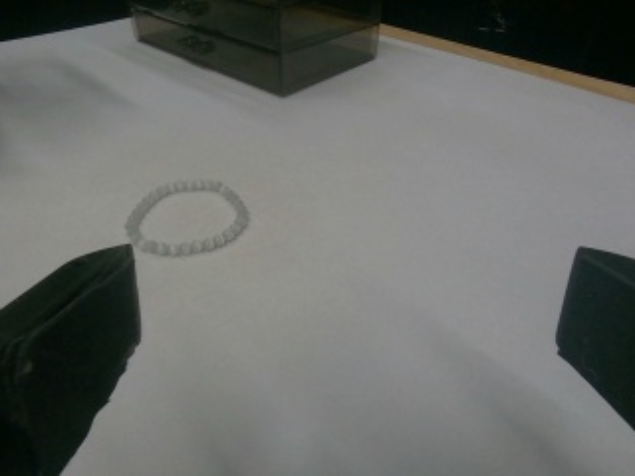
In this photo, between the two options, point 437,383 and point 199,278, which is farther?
point 199,278

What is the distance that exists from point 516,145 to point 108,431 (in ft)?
0.95

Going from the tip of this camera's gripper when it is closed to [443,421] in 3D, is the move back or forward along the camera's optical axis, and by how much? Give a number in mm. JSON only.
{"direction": "forward", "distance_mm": 39}

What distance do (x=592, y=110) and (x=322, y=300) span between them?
289 millimetres

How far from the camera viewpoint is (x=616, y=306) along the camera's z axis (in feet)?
0.24

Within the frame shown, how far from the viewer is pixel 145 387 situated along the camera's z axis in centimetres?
15.9

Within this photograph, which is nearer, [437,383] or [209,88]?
[437,383]

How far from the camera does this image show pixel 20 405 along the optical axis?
5.5cm

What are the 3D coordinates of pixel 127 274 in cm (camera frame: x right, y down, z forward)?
(-3.5, 0.7, 7.9)

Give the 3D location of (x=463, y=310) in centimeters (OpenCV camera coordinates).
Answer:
(6.3, 3.1, 18.9)

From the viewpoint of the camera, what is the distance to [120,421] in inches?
5.86

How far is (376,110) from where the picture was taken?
339 mm

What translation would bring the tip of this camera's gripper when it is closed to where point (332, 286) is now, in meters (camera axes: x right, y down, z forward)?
(0.002, 0.016, 0.086)

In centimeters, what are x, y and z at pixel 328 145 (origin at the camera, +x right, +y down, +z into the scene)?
(0.7, -6.3, 29.6)

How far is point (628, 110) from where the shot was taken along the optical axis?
34.2 cm

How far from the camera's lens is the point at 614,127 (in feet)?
1.05

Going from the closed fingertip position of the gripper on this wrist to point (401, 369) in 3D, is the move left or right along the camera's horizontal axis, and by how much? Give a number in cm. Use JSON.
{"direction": "right", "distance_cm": 2.7}

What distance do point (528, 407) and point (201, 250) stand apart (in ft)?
0.51

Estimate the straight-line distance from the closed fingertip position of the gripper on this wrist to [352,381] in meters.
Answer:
0.07

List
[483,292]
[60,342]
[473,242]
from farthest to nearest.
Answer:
[473,242]
[483,292]
[60,342]

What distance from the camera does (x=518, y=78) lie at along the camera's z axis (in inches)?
15.39

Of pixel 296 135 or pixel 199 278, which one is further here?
pixel 296 135

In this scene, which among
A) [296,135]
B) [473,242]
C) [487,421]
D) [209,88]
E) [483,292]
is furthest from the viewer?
[209,88]

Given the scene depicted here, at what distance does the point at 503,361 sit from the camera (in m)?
0.17

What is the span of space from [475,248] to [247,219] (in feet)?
0.39

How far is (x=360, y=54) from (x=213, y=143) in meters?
0.19

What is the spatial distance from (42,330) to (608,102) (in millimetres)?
420
